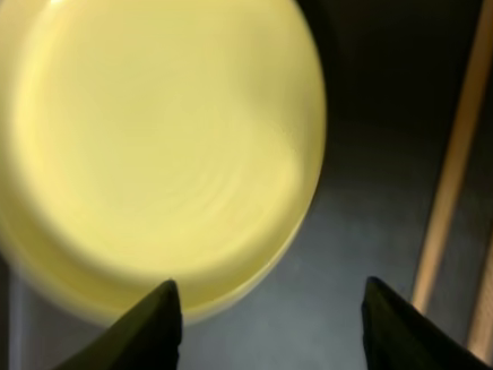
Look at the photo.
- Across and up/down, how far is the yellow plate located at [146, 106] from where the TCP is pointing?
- 0.059 meters to the left and 0.027 meters up, roughly.
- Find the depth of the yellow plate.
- Maybe 0.181 meters.
